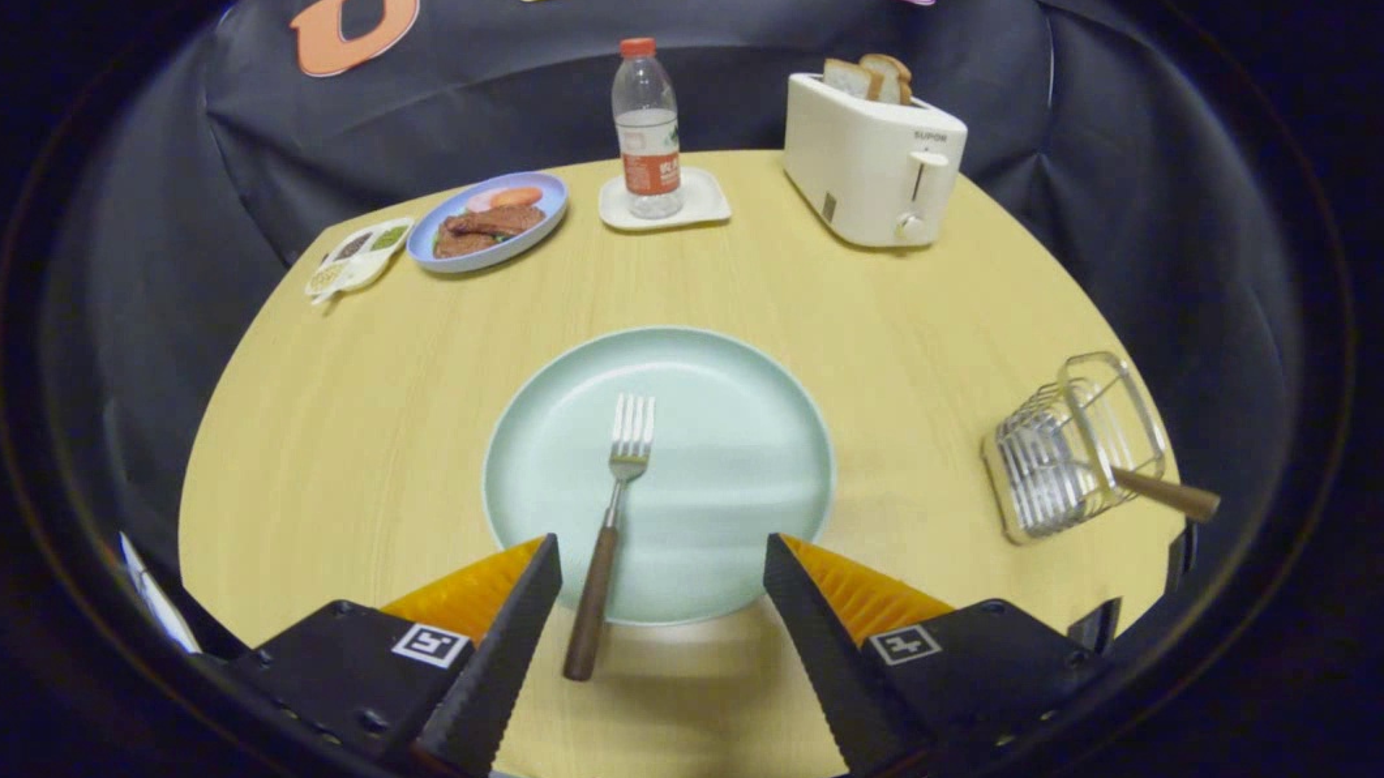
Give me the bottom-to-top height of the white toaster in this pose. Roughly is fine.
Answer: about 17 centimeters
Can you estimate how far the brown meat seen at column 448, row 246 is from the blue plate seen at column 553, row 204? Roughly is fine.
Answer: about 14 centimeters
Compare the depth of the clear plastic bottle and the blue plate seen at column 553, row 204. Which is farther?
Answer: the blue plate
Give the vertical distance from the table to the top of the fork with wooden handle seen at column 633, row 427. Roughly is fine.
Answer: about 6 centimeters
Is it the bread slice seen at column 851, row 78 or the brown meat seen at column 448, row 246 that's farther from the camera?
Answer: the brown meat
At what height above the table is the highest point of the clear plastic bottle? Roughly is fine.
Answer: about 22 centimeters
